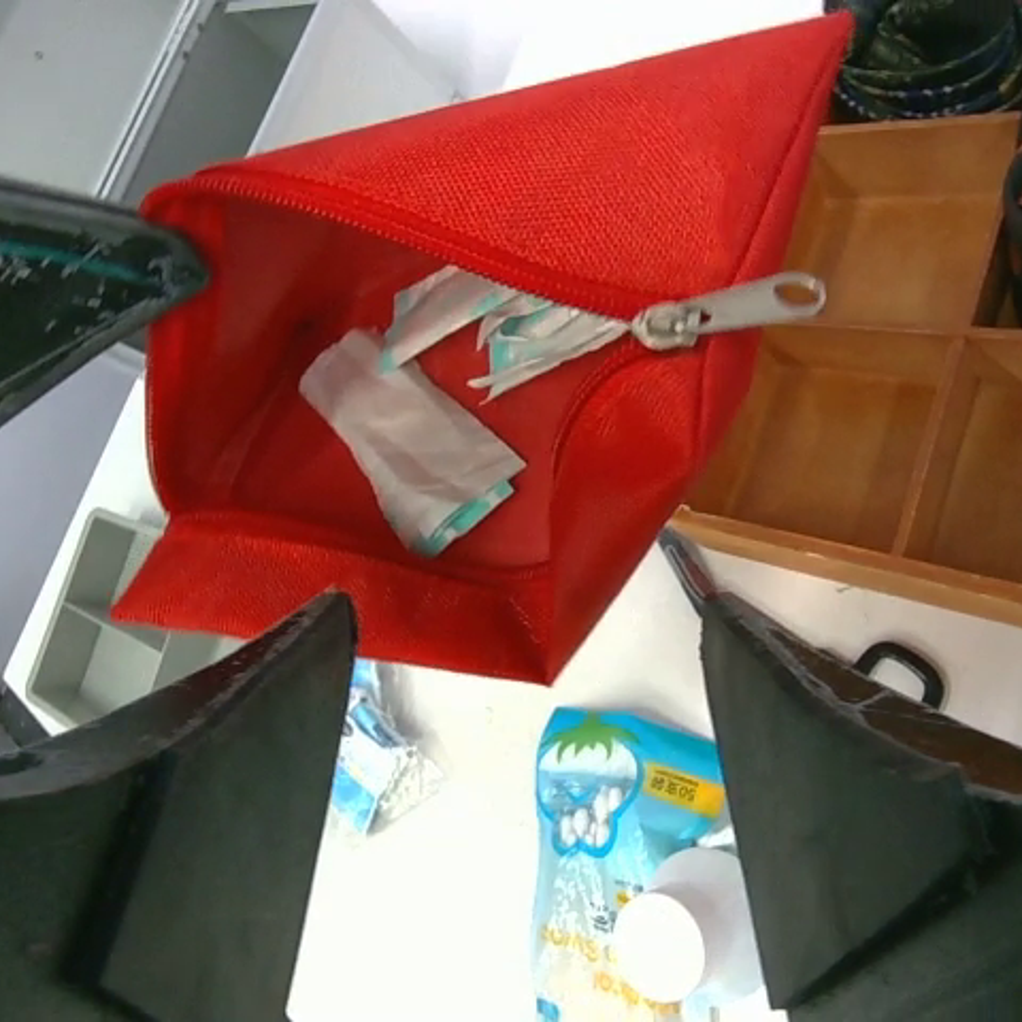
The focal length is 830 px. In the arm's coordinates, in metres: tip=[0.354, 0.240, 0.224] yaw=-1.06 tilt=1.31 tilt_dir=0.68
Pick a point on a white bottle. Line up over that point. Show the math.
White bottle: at (680, 935)
Where the gripper would land: (572, 625)
Gap right in the image ≈ -0.024 m, ignoring height (the point only appears right of the landing spot because of the viewpoint)
Gap up in the image ≈ -0.066 m
Image right, in the arm's axes = (cos(yaw), sin(yaw)) = (cos(-1.06), sin(-1.06)) = (0.489, -0.872)
Image up, in the arm's axes = (-sin(yaw), cos(yaw)) = (0.872, 0.489)
Move = gap right × image right + gap up × image up = -0.024 × (0.489, -0.872) + (-0.066) × (0.872, 0.489) = (-0.069, -0.011) m
Goal = tip + move = (0.354, 0.240) + (-0.069, -0.011) = (0.285, 0.229) m
Distance to move = √((-0.069)² + (-0.011)²) = 0.070 m
Already lined up (within 0.02 m)? 0.070 ≥ 0.02, so no
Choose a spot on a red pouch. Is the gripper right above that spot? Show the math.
Red pouch: at (624, 190)
Where the gripper would land: (572, 625)
Gap right in the image ≈ 0.033 m
Gap up in the image ≈ 0.064 m
Image right, in the arm's axes = (cos(yaw), sin(yaw)) = (cos(-1.06), sin(-1.06)) = (0.489, -0.872)
Image up, in the arm's axes = (-sin(yaw), cos(yaw)) = (0.872, 0.489)
Move = gap right × image right + gap up × image up = 0.033 × (0.489, -0.872) + 0.064 × (0.872, 0.489) = (0.072, 0.003) m
Goal = tip + move = (0.354, 0.240) + (0.072, 0.003) = (0.426, 0.243) m
Distance to move = √(0.072² + 0.003²) = 0.072 m
Lined up (within 0.02 m)? 0.072 ≥ 0.02, so no
